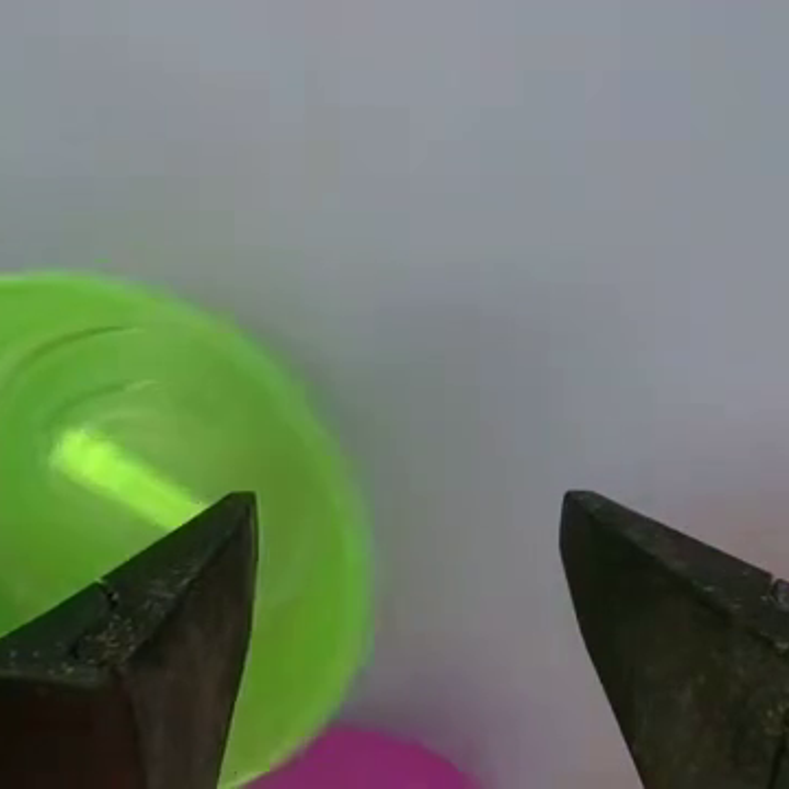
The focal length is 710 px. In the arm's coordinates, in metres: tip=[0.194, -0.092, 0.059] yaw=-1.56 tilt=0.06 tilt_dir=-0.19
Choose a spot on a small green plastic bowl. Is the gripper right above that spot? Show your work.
Small green plastic bowl: at (69, 353)
Going straight down, the gripper lands at: (383, 396)
Error right in the picture ~ -0.077 m
Error up in the picture ~ 0.013 m
Picture right, in the arm's axes = (cos(yaw), sin(yaw)) = (cos(-1.56), sin(-1.56)) = (0.011, -1.000)
Picture up, in the arm's axes = (-sin(yaw), cos(yaw)) = (1.000, 0.011)
Move = error right * picture right + error up * picture up = -0.077 * (0.011, -1.000) + 0.013 * (1.000, 0.011) = (0.012, 0.077) m
New position = tip + move = (0.194, -0.092) + (0.012, 0.077) = (0.206, -0.015) m
Distance to move = sqrt(0.012**2 + 0.077**2) = 0.078 m
Lined up (within 0.02 m)? 0.078 >= 0.02, so no
